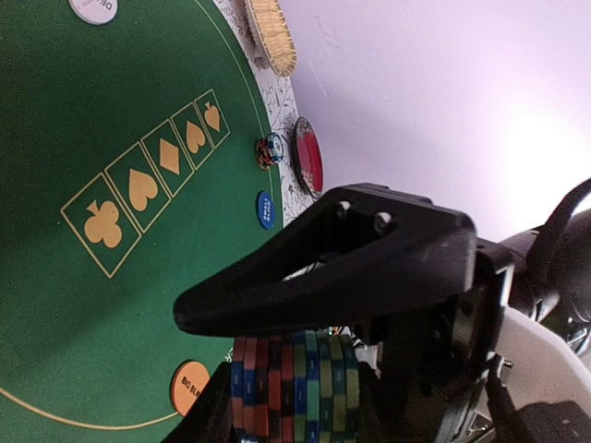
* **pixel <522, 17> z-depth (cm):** 45.3
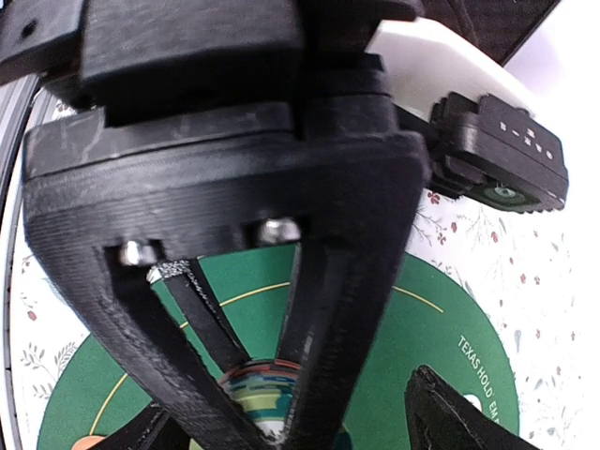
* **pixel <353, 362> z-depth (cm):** 5.8
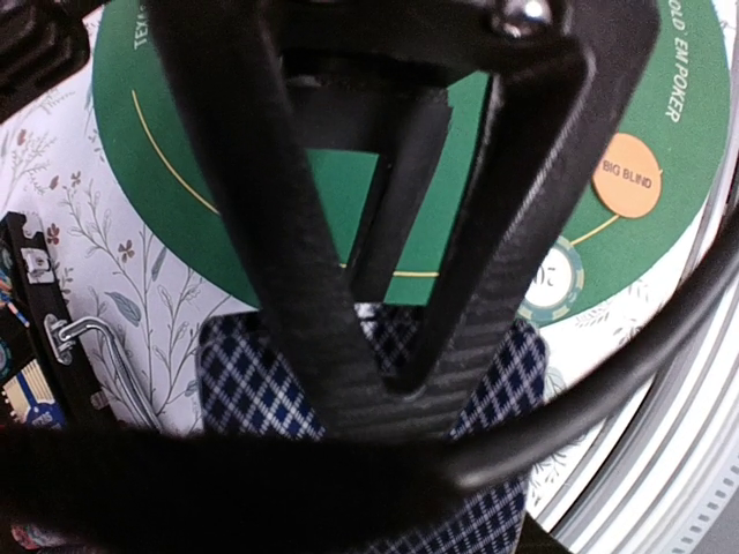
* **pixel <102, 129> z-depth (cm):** 21.8
